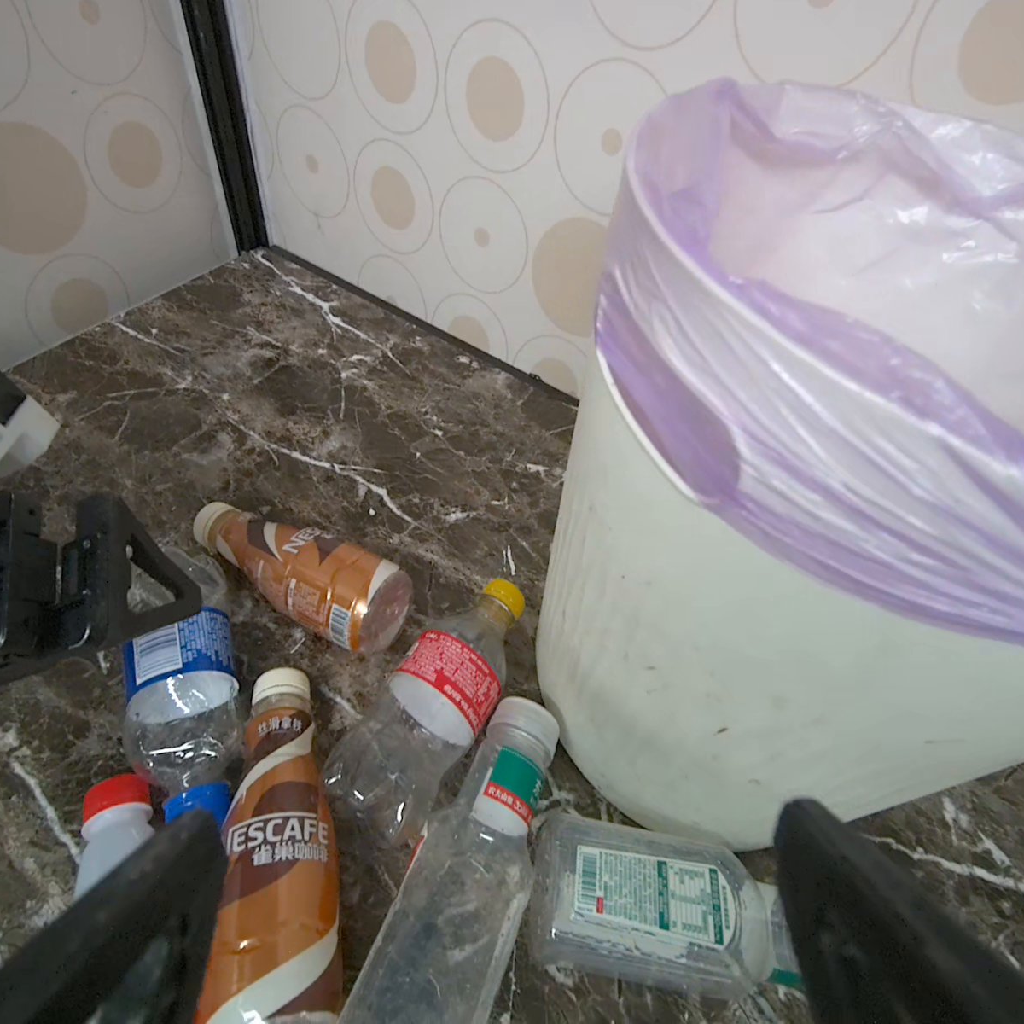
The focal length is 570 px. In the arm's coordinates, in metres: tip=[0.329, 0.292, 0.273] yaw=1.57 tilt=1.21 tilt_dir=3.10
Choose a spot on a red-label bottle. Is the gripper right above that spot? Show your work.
Red-label bottle: at (444, 682)
Going straight down, the gripper lands at: (445, 974)
Error right in the image ~ -0.008 m
Error up in the image ~ 0.122 m
Image right, in the arm's axes = (cos(yaw), sin(yaw)) = (cos(1.57), sin(1.57)) = (0.001, 1.000)
Image up, in the arm's axes = (-sin(yaw), cos(yaw)) = (-1.000, 0.001)
Move = error right * image right + error up * image up = -0.008 * (0.001, 1.000) + 0.122 * (-1.000, 0.001) = (-0.122, -0.008) m
Goal = tip + move = (0.329, 0.292) + (-0.122, -0.008) = (0.207, 0.284) m
Length of the move = sqrt((-0.122)**2 + (-0.008)**2) = 0.122 m
Lined up (within 0.02 m)? 0.122 >= 0.02, so no
